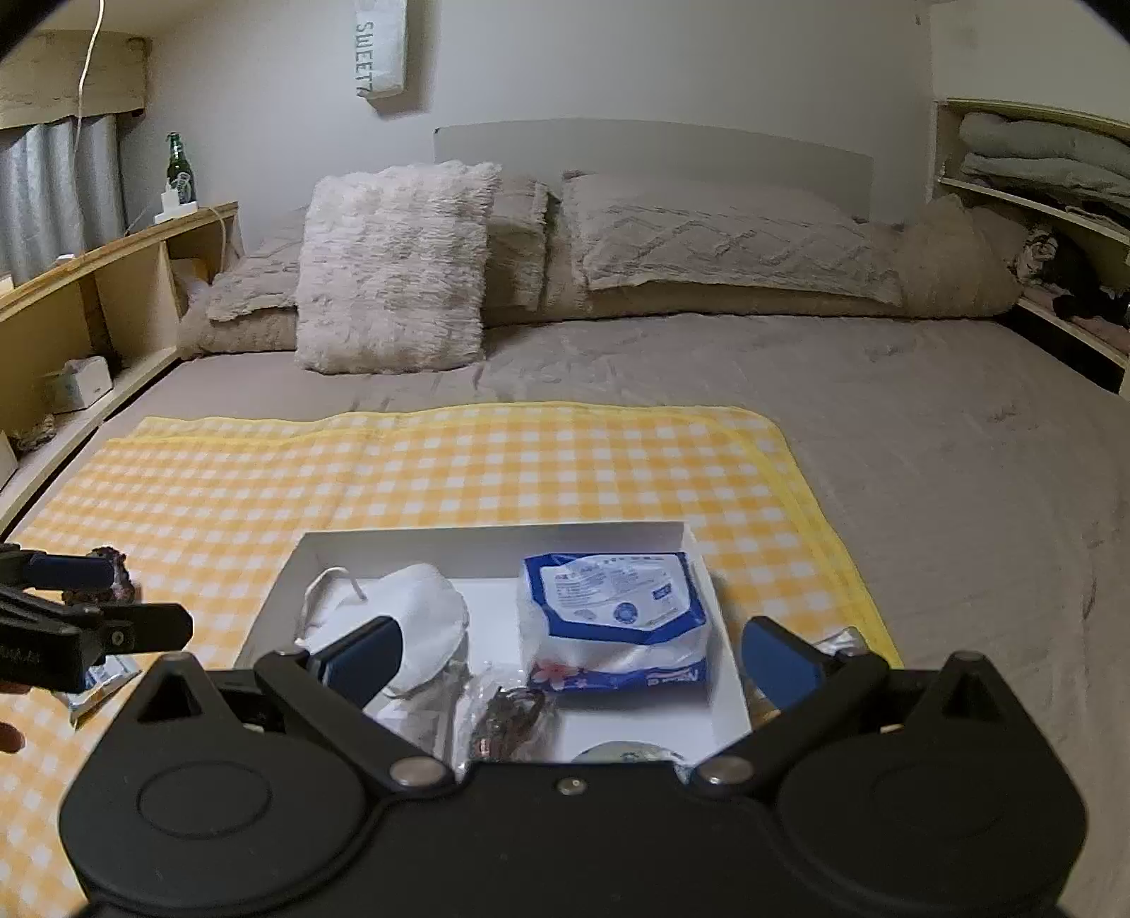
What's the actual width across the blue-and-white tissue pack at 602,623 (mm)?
Best guess: 122 mm.

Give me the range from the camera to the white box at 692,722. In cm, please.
I'd estimate 30.6 cm.

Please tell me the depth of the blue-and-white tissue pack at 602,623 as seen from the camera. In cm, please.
It's roughly 31.9 cm from the lens.

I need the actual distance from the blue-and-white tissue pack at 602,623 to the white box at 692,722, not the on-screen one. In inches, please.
Around 3.5 in.

